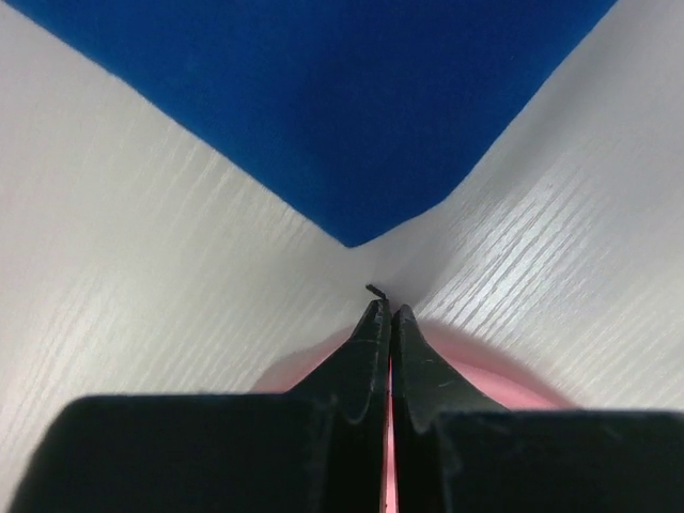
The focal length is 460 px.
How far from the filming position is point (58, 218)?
151 mm

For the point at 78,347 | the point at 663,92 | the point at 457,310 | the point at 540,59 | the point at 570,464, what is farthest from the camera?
the point at 78,347

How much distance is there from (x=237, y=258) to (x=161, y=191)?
2.9cm

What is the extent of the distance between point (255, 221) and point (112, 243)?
47mm

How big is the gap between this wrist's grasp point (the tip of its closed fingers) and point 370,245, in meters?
0.025

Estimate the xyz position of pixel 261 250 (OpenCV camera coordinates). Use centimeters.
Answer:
(-2.5, -0.2, 14.7)

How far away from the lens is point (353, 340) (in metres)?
0.109

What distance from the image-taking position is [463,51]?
3.43 inches

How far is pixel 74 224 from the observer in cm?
15.1

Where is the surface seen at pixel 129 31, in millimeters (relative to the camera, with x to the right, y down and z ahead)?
(-43, -46, 98)

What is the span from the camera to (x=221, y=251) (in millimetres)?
149

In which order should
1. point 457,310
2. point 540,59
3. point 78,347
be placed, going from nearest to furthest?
point 540,59, point 457,310, point 78,347

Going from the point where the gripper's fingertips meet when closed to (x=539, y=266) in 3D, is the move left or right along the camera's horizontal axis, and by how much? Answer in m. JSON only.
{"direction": "right", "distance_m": 0.045}

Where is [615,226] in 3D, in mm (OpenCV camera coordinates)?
(81, -9, 129)

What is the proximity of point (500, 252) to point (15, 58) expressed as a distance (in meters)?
0.144

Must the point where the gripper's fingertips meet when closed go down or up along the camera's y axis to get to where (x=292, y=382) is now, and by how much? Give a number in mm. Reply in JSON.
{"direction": "down", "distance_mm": 26}

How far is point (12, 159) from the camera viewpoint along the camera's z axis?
144 millimetres

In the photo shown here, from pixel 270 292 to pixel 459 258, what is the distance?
6.1 centimetres

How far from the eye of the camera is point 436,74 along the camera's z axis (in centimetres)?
9.0

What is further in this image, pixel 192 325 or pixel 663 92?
pixel 192 325

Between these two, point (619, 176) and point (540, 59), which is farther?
point (619, 176)

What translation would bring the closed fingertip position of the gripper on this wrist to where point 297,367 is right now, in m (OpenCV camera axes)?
(-0.031, 0.020, 0.016)

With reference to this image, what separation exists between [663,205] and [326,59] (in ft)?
0.341

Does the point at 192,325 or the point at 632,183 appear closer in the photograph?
the point at 632,183

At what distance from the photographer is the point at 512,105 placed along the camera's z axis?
0.296 feet

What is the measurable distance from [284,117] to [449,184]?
38mm

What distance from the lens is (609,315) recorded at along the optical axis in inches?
5.55
